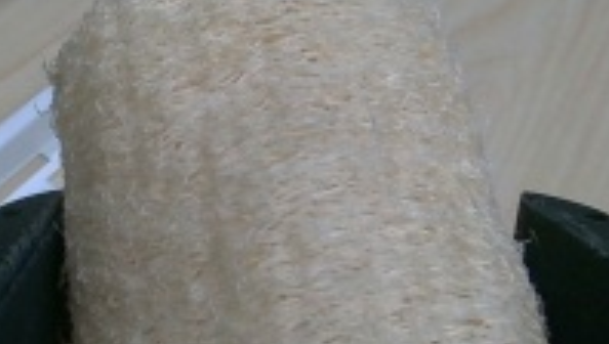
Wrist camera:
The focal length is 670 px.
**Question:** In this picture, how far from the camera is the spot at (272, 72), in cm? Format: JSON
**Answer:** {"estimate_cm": 6.6}

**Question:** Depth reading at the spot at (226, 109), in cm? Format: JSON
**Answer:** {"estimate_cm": 6.5}

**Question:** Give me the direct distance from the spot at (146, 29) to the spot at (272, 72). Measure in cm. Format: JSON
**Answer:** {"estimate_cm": 1.5}

